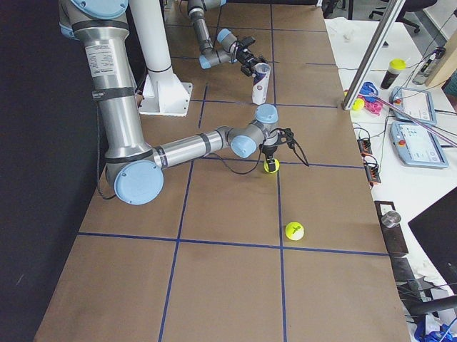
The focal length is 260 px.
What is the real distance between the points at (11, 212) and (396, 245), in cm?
136.4
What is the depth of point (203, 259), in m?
0.98
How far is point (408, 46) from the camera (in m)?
1.98
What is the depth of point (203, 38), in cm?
147.1
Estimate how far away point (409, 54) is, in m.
1.94
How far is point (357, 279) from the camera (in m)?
0.94
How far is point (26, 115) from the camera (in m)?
0.82
